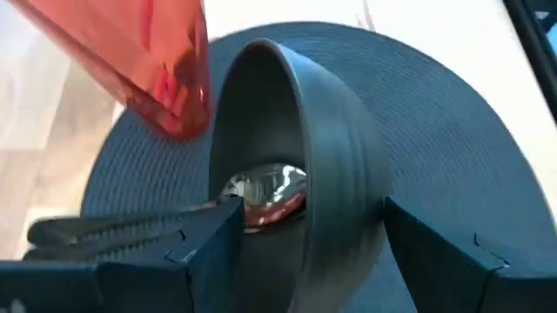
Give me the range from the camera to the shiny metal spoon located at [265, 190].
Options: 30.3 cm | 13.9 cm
13.9 cm
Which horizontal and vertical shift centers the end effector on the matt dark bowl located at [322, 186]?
0.3 cm to the right, then 1.8 cm up.
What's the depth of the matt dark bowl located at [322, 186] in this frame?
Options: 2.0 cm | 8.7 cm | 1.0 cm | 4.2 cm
8.7 cm
